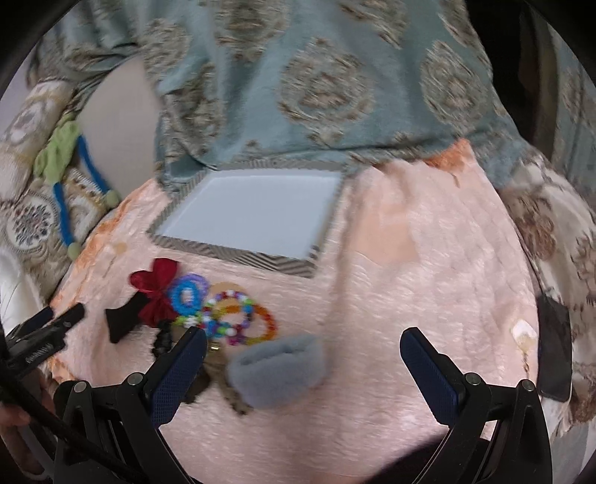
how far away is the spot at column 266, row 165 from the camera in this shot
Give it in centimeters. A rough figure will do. 44 centimeters
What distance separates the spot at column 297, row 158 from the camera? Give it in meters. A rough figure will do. 0.45 meters
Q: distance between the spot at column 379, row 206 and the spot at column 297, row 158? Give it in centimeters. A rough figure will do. 21 centimeters
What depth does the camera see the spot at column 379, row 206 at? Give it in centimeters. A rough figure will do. 34 centimeters
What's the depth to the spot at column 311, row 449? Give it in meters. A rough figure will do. 0.15 meters
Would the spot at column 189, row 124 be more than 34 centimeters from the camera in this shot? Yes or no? yes
